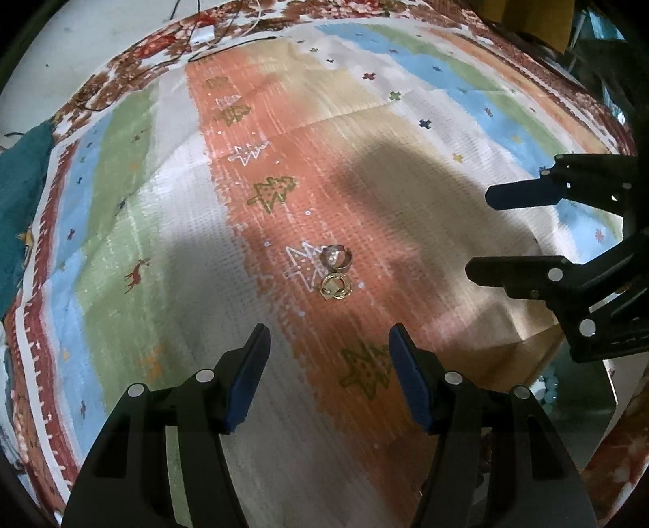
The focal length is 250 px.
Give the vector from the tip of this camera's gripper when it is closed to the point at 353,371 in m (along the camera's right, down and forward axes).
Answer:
(0.015, 0.030, 0.016)

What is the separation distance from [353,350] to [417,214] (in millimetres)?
117

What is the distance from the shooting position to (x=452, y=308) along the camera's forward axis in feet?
0.528

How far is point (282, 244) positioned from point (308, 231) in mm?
22

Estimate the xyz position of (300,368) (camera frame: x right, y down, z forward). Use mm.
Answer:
(-18, 62, 146)

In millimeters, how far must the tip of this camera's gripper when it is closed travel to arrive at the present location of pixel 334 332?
26

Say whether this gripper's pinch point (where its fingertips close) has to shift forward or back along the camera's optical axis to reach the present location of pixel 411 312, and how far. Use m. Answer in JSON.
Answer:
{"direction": "forward", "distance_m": 0.030}

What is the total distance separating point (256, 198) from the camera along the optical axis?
193 mm

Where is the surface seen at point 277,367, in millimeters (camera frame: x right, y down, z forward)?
(-33, 62, 146)

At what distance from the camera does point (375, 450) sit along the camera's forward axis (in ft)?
0.416

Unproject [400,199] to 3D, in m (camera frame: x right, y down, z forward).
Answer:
(0.059, -0.057, 0.195)

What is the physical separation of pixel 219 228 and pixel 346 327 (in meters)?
0.124

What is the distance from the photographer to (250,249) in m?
0.177

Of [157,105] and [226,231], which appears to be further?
[157,105]

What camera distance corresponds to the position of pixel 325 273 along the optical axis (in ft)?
0.558

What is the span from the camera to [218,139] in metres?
0.219

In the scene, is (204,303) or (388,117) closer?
(204,303)

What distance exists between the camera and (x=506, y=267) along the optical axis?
92 mm

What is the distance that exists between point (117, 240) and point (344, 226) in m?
0.213

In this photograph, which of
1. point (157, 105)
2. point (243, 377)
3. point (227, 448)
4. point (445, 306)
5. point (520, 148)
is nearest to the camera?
point (243, 377)

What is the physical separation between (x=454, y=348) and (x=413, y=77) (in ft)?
1.162

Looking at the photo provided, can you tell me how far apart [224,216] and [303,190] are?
0.222 ft

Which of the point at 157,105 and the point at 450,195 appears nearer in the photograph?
the point at 450,195

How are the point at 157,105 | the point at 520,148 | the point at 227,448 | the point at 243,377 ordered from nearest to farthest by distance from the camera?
the point at 243,377 < the point at 227,448 < the point at 520,148 < the point at 157,105

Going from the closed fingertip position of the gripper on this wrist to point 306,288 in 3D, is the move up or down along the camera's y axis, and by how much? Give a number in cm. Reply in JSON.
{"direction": "up", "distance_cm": 2.1}

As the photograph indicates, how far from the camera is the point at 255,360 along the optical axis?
0.319 ft

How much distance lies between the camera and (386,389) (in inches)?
5.61
